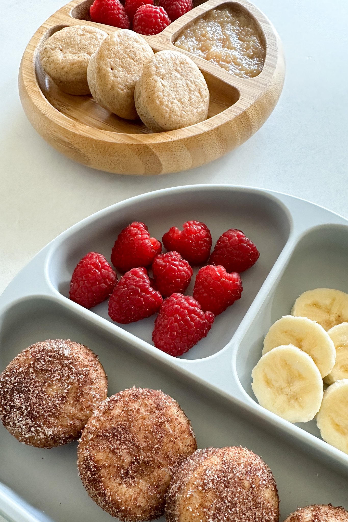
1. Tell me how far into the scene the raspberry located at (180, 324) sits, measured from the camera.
Depth: 28.5 cm.
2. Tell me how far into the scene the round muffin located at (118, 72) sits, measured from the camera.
Depth: 33.7 cm.
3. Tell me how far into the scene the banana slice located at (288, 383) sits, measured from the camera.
Depth: 28.3 cm.
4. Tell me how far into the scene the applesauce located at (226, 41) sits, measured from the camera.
Depth: 38.3 cm.
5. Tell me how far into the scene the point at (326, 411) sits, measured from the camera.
Depth: 28.0 cm.
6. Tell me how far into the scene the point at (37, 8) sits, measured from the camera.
Depth: 44.1 cm.
